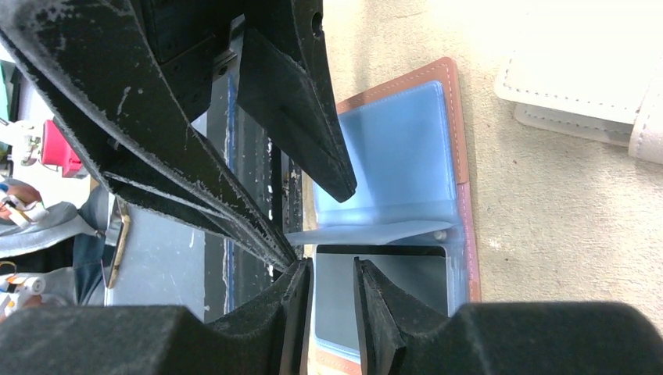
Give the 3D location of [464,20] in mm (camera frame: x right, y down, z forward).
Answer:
(60, -81, 159)

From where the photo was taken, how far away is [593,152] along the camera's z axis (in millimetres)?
120

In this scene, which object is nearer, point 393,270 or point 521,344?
point 521,344

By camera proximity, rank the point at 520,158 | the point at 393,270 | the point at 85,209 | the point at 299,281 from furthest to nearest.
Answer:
the point at 85,209
the point at 393,270
the point at 520,158
the point at 299,281

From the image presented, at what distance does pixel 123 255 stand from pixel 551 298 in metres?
0.622

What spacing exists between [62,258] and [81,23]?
107.2 centimetres

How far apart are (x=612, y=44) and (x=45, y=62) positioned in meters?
0.137

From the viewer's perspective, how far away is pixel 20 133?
786 mm

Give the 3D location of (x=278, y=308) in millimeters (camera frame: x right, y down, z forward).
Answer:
(-15, 30, 86)

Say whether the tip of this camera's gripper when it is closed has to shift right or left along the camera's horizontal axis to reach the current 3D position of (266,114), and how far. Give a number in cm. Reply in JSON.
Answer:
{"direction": "left", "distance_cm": 3.2}

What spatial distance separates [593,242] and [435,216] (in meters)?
0.059

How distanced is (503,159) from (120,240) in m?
0.592

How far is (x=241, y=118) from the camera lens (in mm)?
305

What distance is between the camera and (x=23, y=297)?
765mm

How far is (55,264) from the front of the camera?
2.813 feet

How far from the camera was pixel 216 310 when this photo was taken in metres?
0.308

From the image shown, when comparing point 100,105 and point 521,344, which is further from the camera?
point 100,105

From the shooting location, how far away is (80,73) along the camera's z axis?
6.7cm

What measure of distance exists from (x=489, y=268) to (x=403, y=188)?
0.174ft

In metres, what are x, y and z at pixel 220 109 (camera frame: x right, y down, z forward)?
(-0.114, -0.079, 0.328)

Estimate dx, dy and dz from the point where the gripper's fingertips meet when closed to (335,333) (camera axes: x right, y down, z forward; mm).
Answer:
(1, 42, 39)

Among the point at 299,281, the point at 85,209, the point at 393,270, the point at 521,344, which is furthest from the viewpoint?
the point at 85,209

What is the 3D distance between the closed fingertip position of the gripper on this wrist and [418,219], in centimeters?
5.0

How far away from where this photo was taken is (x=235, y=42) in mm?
156

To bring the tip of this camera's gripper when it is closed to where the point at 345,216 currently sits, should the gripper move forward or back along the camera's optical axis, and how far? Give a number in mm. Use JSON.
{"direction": "forward", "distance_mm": 53}

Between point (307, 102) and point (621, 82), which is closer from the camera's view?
point (621, 82)

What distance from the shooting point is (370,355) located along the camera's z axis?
0.287 feet
